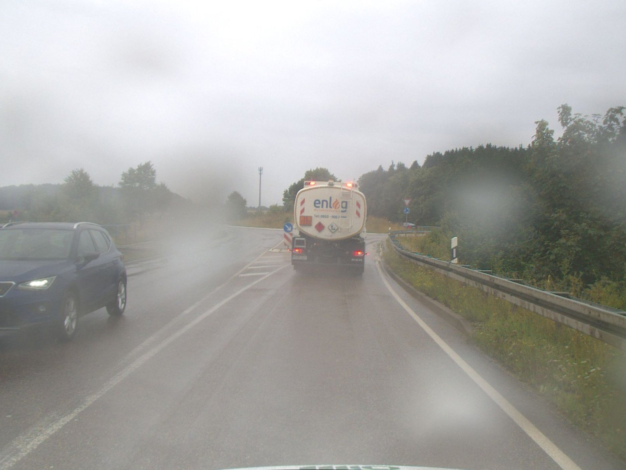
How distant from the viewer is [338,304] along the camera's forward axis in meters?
20.5

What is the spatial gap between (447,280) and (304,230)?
274 inches

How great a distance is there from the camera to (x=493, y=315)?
9.88 metres

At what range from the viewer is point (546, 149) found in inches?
702

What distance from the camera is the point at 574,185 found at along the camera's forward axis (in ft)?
58.1

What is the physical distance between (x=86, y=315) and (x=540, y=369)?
19.6 ft

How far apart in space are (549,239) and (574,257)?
259 centimetres

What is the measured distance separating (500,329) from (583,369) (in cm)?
205

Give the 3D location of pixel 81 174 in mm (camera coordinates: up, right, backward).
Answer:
(6927, -27605, -75636)

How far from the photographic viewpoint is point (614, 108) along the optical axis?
17.4m

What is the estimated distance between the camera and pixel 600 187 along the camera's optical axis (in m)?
17.0

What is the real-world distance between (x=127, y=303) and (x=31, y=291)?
3.11 meters

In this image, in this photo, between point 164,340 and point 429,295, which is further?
point 429,295

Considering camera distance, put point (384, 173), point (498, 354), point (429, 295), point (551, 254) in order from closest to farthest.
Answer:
1. point (498, 354)
2. point (429, 295)
3. point (551, 254)
4. point (384, 173)

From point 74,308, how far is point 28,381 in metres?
1.03

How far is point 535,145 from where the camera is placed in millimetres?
18532

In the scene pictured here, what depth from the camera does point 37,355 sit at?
27.5ft

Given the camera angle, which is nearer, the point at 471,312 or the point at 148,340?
the point at 148,340

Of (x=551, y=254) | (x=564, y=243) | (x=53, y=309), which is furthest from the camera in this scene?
(x=564, y=243)

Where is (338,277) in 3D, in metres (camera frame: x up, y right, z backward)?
(-1.32, 0.84, -20.60)

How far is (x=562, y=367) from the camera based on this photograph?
673 cm

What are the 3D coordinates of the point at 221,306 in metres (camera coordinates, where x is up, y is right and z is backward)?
(-1.35, -1.83, -12.63)
